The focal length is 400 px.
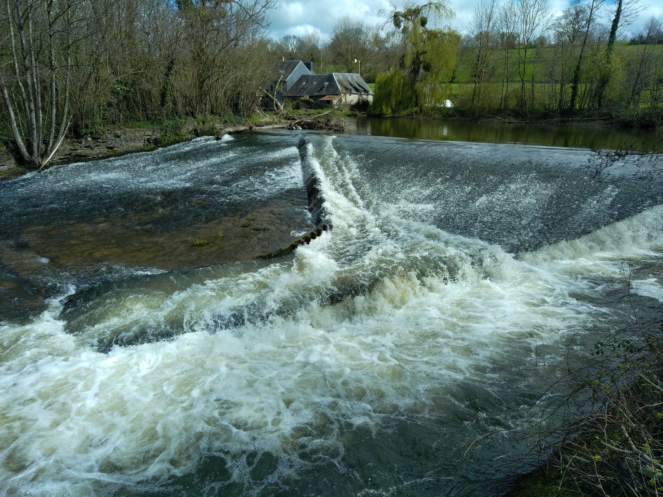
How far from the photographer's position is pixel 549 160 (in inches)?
463

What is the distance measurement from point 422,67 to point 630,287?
3061cm

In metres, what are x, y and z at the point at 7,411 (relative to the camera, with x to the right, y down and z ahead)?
(-2.97, 1.49, 3.64)

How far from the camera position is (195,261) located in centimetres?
678

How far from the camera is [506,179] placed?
1045cm

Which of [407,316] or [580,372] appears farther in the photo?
[407,316]

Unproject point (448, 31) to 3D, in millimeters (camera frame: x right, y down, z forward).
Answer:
(9067, -16742, 30719)

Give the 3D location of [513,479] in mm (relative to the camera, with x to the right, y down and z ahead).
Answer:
(1331, 1688, 2908)

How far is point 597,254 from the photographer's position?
7387 millimetres

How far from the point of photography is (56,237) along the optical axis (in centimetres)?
777

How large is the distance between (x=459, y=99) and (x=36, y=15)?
101 ft

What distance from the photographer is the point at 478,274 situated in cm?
662

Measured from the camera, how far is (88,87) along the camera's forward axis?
49.9 ft

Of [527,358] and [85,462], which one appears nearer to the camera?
[85,462]

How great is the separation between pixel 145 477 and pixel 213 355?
162 centimetres

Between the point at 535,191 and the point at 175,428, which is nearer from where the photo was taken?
the point at 175,428

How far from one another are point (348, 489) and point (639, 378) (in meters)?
2.14

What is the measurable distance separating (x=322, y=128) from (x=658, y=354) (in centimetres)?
2358

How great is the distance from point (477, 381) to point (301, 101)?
50907 mm

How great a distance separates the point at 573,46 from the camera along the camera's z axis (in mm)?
30531

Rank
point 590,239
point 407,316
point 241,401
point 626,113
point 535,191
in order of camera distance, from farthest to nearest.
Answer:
point 626,113, point 535,191, point 590,239, point 407,316, point 241,401

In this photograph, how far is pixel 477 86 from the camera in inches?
1339

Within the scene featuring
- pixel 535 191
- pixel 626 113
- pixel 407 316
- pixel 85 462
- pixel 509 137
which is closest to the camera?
pixel 85 462
